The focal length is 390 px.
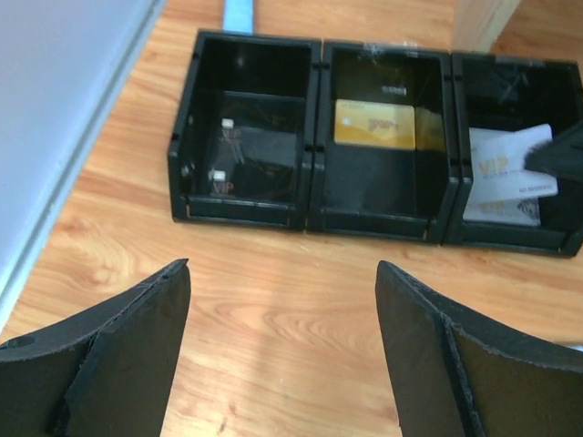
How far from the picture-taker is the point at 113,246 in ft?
1.223

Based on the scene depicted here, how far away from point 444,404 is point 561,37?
57.1cm

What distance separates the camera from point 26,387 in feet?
0.175

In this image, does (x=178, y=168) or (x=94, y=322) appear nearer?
(x=94, y=322)

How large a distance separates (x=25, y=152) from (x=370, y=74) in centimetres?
36.3

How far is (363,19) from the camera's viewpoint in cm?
49.4

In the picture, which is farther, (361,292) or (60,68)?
(60,68)

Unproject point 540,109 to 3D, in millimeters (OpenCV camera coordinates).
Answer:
(254, -111, 403)

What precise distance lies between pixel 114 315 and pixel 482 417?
0.079m

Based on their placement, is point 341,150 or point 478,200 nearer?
point 478,200

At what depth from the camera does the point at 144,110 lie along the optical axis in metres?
0.434

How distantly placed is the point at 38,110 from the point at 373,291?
38.6cm

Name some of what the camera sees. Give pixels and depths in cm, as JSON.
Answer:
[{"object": "gold card", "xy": [374, 124], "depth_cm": 42.6}, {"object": "black tray", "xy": [307, 134], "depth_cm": 33.2}, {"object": "counter", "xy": [283, 310], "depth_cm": 35.3}]

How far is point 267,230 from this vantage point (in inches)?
15.07

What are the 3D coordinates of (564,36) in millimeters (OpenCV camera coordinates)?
(339, -226, 492)

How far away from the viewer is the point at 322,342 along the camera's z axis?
34.4 cm

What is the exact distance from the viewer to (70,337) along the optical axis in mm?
76

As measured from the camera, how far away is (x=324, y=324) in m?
0.350
